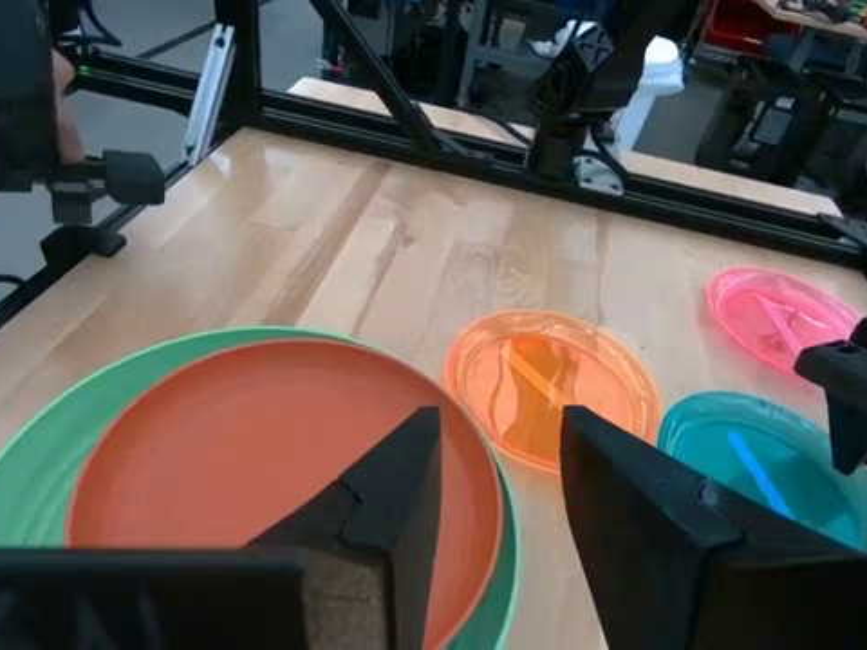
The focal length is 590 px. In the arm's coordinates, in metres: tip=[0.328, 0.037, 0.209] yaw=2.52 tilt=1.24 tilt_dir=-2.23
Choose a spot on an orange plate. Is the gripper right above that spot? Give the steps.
Orange plate: at (228, 445)
Where the gripper would land: below the picture
Gap right in the picture ≈ -0.102 m
Gap up in the picture ≈ 0.126 m
Picture right, in the arm's axes = (cos(yaw), sin(yaw)) = (cos(2.52), sin(2.52)) = (-0.813, 0.582)
Picture up, in the arm's axes = (-sin(yaw), cos(yaw)) = (-0.582, -0.813)
Move = gap right × picture right + gap up × picture up = -0.102 × (-0.813, 0.582) + 0.126 × (-0.582, -0.813) = (0.010, -0.162) m
Goal = tip + move = (0.328, 0.037) + (0.010, -0.162) = (0.338, -0.125) m
Distance to move = √(0.010² + (-0.162)²) = 0.162 m
Lined up (within 0.02 m)? 0.162 ≥ 0.02, so no
